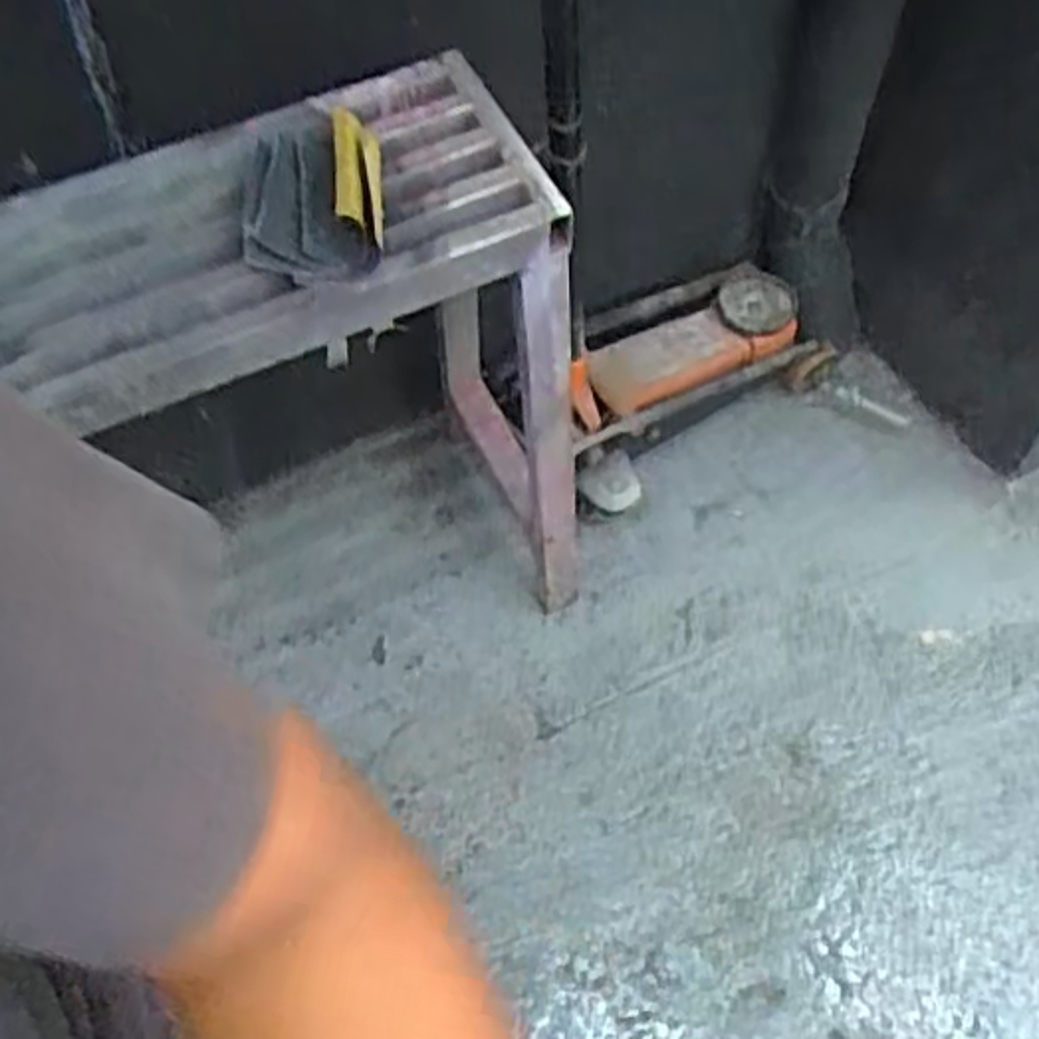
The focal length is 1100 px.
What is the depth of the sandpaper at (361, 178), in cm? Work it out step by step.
Edge pixels: (336, 107), (380, 250)
Actual span ≈ 13.5 cm
Apparent span = √((380 − 336)² + (250 − 107)²) = 150 px
Distance from the camera = focal length × actual span / apparent span = 1100 × 13.5 / 150 = 99.0 cm
